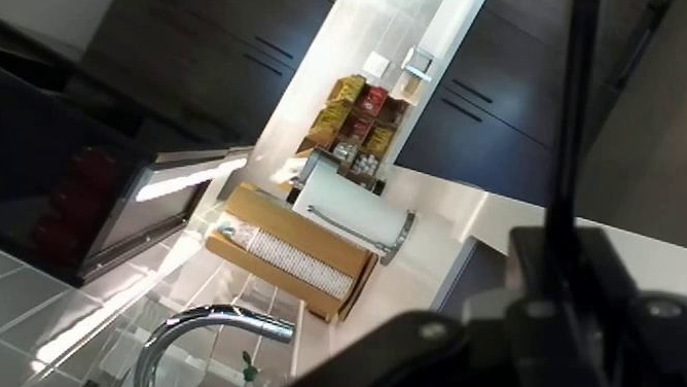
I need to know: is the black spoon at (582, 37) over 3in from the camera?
yes
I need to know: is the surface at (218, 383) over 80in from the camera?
no
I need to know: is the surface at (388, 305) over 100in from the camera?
no
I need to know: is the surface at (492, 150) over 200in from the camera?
no
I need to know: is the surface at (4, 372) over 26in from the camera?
yes
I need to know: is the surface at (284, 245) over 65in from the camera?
yes
